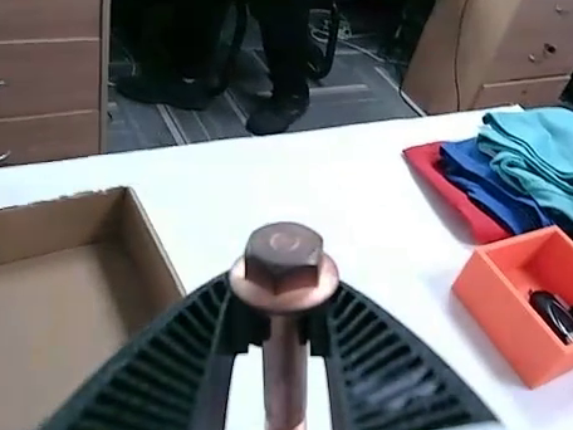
Comparing the copper hex-head bolt seen at (280, 260) and the surface at (390, 91), the smaller distance from the camera belongs to the copper hex-head bolt seen at (280, 260).
Of the surface at (0, 148) and the surface at (70, 294), the one with the larger depth is the surface at (0, 148).
Seen from the camera, the surface at (32, 419) lies at a depth of 33.0 centimetres.
Along the camera's viewing axis, the surface at (175, 237) is 44.9 centimetres out.
The distance separating the surface at (0, 148) and the surface at (32, 419) is roughly 99.4 centimetres.
